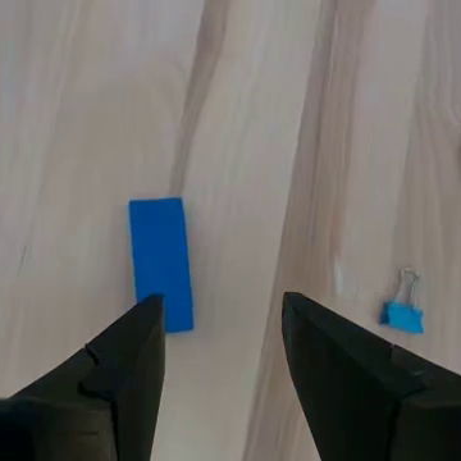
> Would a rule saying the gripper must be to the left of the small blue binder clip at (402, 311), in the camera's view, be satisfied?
Yes.
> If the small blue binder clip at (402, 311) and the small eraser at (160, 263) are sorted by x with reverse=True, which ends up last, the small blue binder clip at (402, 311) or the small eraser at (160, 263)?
The small eraser.
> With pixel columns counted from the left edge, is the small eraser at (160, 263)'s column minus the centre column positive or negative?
Negative.
